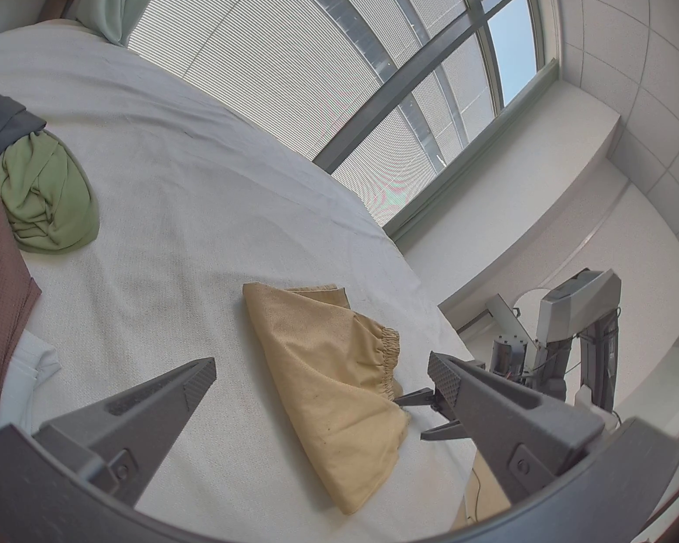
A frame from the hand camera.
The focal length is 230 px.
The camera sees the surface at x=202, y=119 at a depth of 48 centimeters.
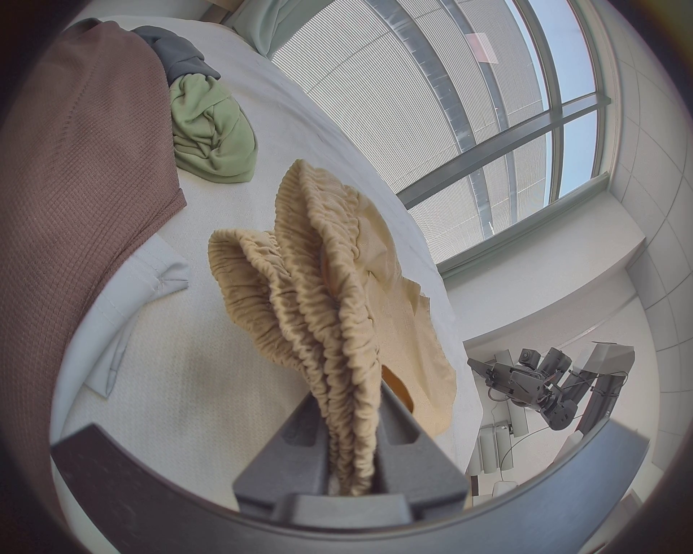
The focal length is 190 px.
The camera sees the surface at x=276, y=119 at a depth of 26 centimeters.
